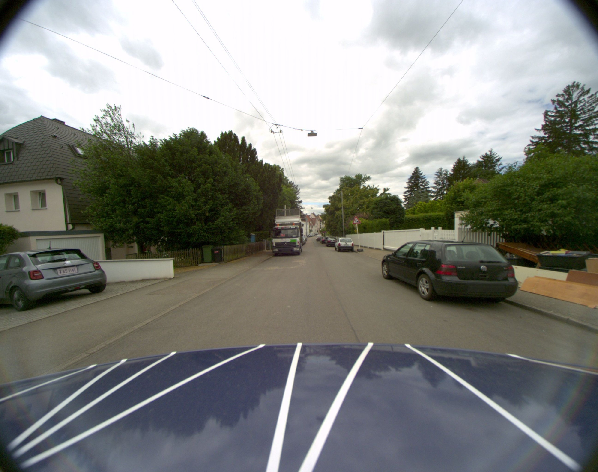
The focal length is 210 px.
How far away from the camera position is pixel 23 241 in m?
8.48

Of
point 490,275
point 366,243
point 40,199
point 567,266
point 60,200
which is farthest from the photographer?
point 366,243

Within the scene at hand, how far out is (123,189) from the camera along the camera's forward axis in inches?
446

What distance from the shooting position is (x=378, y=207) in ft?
94.7

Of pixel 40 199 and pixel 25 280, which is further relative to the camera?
pixel 40 199

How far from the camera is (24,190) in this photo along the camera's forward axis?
1343cm

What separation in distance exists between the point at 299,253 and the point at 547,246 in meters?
13.9

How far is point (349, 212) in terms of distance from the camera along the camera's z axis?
3988cm

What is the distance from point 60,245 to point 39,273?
6.14m

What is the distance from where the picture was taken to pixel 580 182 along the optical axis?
5.96m

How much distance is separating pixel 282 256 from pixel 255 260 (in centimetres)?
318

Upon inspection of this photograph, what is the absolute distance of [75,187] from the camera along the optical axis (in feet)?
35.3

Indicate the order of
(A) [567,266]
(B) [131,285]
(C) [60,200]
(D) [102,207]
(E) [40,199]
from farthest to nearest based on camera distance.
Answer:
(E) [40,199], (C) [60,200], (D) [102,207], (B) [131,285], (A) [567,266]

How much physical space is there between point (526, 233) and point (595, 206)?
145 centimetres

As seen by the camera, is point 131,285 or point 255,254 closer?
point 131,285

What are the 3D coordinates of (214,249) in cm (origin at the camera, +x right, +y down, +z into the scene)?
(-506, 68, 1236)

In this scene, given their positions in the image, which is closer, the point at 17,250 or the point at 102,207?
the point at 17,250

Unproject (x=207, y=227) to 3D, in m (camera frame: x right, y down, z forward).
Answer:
(-5.06, -0.58, 11.50)

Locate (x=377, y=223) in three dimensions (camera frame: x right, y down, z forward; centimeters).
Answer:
(799, -154, 2180)

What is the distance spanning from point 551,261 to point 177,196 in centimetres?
1366

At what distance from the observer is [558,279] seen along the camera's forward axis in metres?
4.87

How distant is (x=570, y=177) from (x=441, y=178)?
75.0m

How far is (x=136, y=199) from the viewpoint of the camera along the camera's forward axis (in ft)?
36.7
